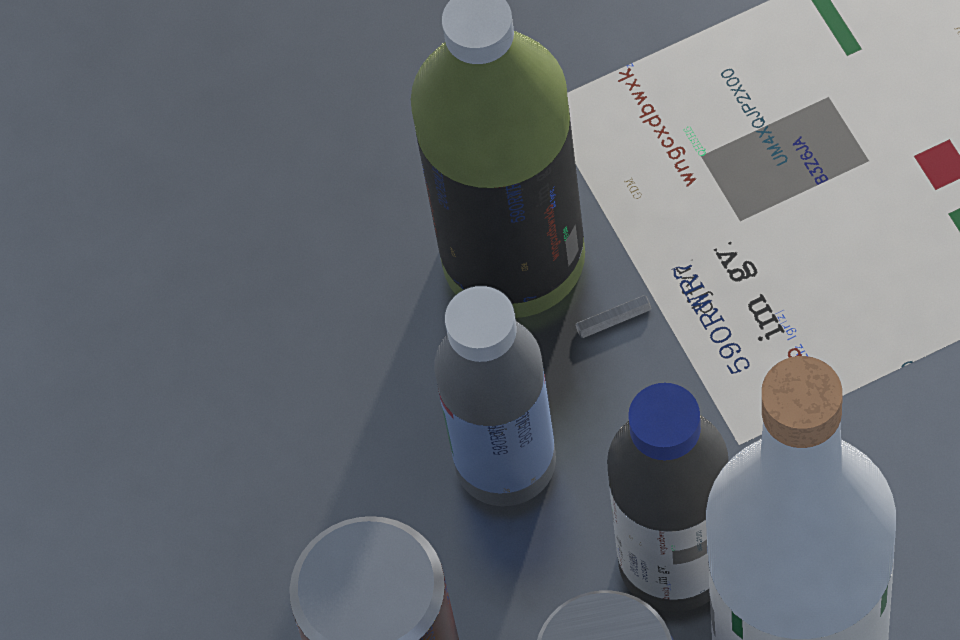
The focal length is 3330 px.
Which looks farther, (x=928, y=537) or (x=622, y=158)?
(x=622, y=158)

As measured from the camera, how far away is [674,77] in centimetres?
165.0

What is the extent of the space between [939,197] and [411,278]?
25.8cm

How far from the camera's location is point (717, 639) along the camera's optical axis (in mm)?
1416

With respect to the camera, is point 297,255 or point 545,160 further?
point 297,255

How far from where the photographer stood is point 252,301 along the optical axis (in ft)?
5.29

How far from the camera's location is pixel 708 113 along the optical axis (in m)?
1.64

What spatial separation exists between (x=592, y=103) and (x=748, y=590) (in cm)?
39.3

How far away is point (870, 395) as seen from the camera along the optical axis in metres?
1.56

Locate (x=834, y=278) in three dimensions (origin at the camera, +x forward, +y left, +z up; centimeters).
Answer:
(159.2, -16.9, 2.0)

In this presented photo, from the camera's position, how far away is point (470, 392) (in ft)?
4.78

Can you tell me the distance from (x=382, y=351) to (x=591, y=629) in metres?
0.26

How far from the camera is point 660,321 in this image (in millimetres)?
1589

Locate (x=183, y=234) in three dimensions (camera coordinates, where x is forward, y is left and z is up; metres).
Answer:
(1.633, 0.145, 0.042)

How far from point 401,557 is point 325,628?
0.04 meters

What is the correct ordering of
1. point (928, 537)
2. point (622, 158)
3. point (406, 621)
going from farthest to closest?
1. point (622, 158)
2. point (928, 537)
3. point (406, 621)

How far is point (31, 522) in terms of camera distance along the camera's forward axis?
5.144ft
